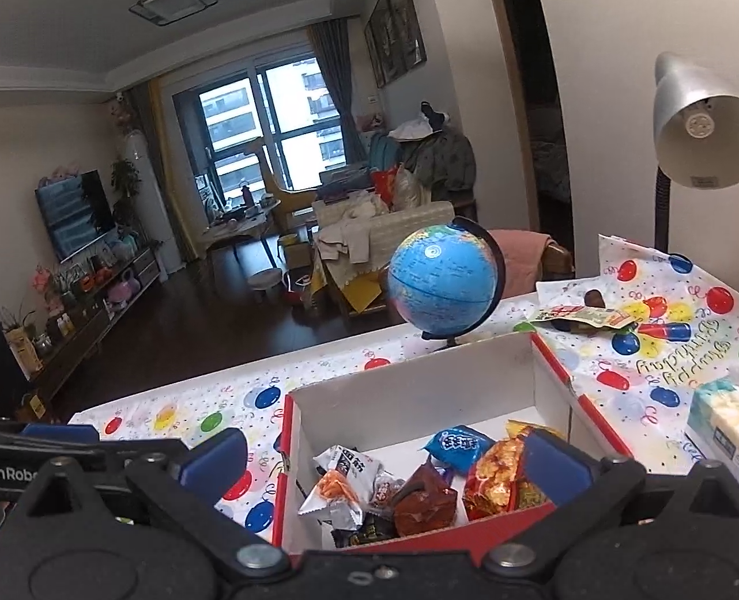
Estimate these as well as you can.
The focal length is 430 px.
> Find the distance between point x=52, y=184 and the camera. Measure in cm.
Roughly 301.2cm from the viewpoint.
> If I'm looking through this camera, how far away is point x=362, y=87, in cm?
I'd estimate 445.4cm.
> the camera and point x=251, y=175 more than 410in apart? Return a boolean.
false
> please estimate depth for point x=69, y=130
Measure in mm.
Roughly 3325mm.
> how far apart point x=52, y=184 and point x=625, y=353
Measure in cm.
Estimated: 424.6cm.
